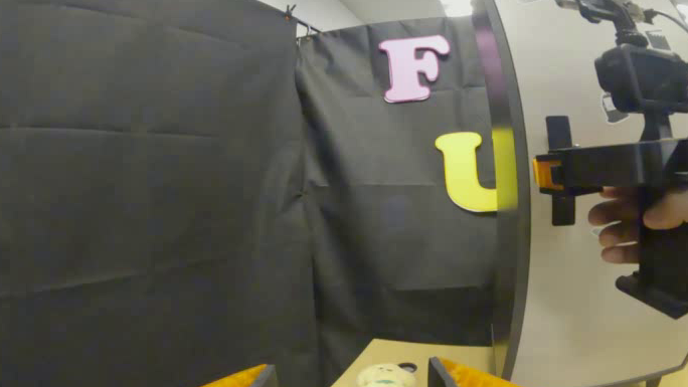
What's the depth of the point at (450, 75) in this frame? 1.080 meters.
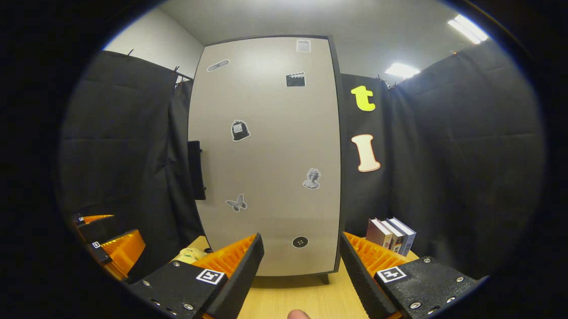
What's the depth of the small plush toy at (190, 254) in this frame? 0.445 meters.
